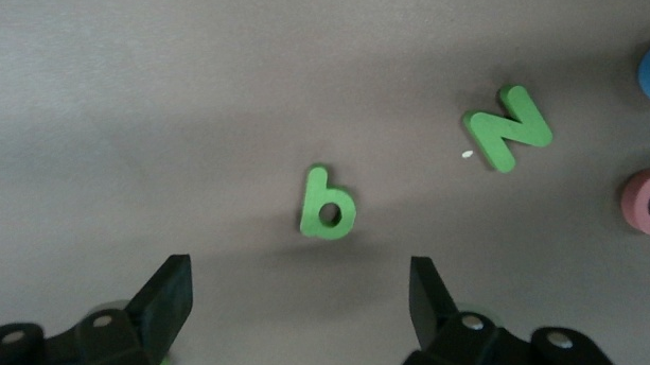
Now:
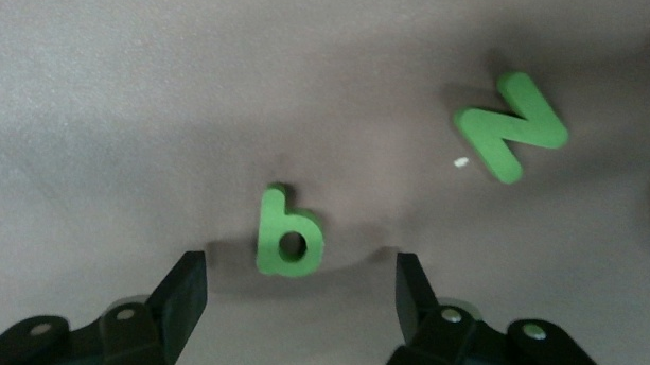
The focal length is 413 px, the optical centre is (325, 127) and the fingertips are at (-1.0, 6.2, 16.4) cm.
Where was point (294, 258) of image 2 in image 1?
[331, 224]
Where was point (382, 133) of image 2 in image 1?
[405, 127]
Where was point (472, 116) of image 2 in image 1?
[479, 117]
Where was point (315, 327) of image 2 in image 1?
[343, 281]
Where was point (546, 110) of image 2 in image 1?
[537, 116]
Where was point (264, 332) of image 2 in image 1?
[301, 284]
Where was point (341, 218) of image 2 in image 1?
[370, 194]
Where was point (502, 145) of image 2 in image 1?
[501, 142]
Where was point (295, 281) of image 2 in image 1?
[330, 243]
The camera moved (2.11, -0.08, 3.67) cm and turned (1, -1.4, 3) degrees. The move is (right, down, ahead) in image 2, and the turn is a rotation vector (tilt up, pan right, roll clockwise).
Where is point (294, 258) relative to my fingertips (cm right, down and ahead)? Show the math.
Match in image 1: (331, 224)
Lens distortion: small
Without the rotation = (331, 224) rotated by (-1, 1.4, -3) degrees = (346, 231)
Disparity in x = 346 - 294 = 52 px
Pixels from centre = 346 - 325 = 21 px
Depth = (focal length * move right - pixels from centre * move ahead) / disparity = (413 * 2.11 - 21 * 3.67) / 52 = (871.43 - 77.07) / 52 = 794.36 / 52 = 15.3 cm
Right of the camera = (x - centre x) * depth / focal length = (294 - 325) * 15.3 / 413 = -1.1 cm
Down from the camera = (y - centre y) * depth / focal length = (258 - 127) * 15.3 / 413 = 4.9 cm
Offset = (right, down, depth) - fingertips = (-1.1, 4.9, 15.3) - (-1.0, 6.2, 16.4) = (-0.1, -1.3, -1.1) cm
Between the fingers? maybe
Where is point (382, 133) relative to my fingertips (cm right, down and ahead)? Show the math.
Match in image 1: (405, 127)
Lens distortion: small
Without the rotation = (405, 127) rotated by (-1, 1.4, -3) degrees = (416, 130)
Disparity in x = 416 - 382 = 34 px
Pixels from centre = 416 - 325 = 91 px
Depth = (focal length * move right - pixels from centre * move ahead) / disparity = (413 * 2.11 - 91 * 3.67) / 34 = (871.43 - 333.97) / 34 = 537.46 / 34 = 15.8 cm
Right of the camera = (x - centre x) * depth / focal length = (382 - 325) * 15.8 / 413 = 2.2 cm
Down from the camera = (y - centre y) * depth / focal length = (133 - 127) * 15.8 / 413 = 0.2 cm
Offset = (right, down, depth) - fingertips = (2.2, 0.2, 15.8) - (-1.0, 6.2, 16.4) = (3.2, -6.0, -0.6) cm
Between the fingers? no
